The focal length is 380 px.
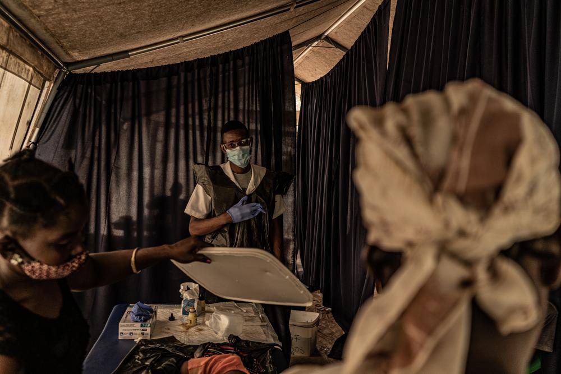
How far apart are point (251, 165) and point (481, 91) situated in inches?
109

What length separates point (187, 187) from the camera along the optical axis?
395 cm

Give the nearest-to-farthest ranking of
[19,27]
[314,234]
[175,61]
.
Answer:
[19,27], [175,61], [314,234]

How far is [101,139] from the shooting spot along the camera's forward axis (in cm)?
392

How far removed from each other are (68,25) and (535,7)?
239 cm

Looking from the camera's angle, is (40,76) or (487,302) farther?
(40,76)

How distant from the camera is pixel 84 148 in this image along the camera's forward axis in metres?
3.87

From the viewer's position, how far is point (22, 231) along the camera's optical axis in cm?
102

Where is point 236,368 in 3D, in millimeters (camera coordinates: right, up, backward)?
(-201, -828, -1755)

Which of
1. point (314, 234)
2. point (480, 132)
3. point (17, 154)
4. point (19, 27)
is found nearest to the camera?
point (480, 132)

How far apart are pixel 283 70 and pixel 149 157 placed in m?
1.63

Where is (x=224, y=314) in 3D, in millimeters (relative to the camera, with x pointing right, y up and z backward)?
(-335, -765, -2305)

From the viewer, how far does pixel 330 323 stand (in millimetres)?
4648

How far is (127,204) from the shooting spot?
3936mm

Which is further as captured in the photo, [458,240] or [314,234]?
[314,234]

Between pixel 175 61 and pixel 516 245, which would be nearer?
pixel 516 245

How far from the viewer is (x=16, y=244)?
104 cm

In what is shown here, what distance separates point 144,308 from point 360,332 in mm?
2156

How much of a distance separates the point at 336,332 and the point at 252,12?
3.44 meters

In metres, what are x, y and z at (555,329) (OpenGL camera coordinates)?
(1.07, -0.55, -1.49)

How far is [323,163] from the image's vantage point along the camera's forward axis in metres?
5.54

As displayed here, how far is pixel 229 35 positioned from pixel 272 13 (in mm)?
515

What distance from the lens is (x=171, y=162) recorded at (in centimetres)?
398
